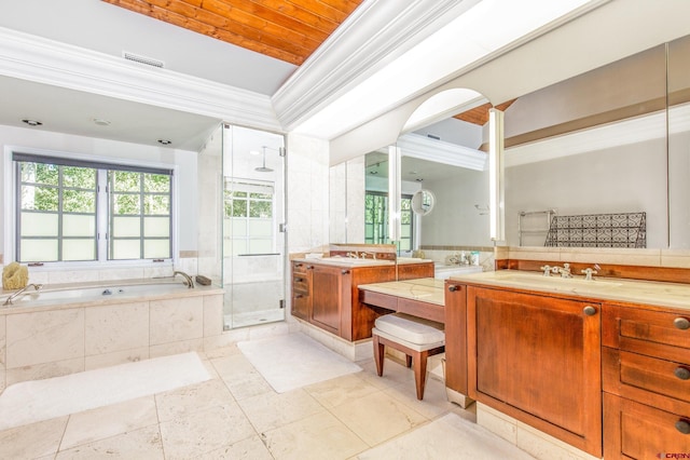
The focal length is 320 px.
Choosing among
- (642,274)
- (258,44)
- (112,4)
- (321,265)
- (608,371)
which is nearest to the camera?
(608,371)

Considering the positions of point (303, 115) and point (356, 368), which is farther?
point (303, 115)

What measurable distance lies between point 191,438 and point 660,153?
110 inches

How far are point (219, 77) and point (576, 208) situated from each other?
3042mm

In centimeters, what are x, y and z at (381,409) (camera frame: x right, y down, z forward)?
(23, 116, 205)

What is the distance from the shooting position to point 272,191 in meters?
3.77

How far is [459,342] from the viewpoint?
1.87 metres

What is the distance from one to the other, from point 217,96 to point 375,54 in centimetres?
178

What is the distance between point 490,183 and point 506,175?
11 centimetres

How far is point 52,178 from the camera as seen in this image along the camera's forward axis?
12.0 feet

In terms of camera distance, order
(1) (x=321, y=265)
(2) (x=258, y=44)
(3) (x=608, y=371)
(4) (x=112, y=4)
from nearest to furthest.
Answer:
(3) (x=608, y=371) < (4) (x=112, y=4) < (2) (x=258, y=44) < (1) (x=321, y=265)

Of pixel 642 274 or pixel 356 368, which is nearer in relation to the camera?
pixel 642 274

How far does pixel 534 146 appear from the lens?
197cm

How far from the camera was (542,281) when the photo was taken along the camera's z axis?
1.67 m

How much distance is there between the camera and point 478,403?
6.06 feet

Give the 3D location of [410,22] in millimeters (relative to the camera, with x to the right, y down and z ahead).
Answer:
(384, -1223, 1872)

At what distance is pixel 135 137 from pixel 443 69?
360cm

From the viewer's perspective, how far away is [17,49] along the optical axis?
2.33m

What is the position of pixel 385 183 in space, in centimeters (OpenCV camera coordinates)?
(40, -46, 313)

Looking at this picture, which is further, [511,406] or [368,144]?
[368,144]

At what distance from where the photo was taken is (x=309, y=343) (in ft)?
10.9

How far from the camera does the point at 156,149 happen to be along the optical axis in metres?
4.20

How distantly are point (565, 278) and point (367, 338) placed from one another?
1.64 meters
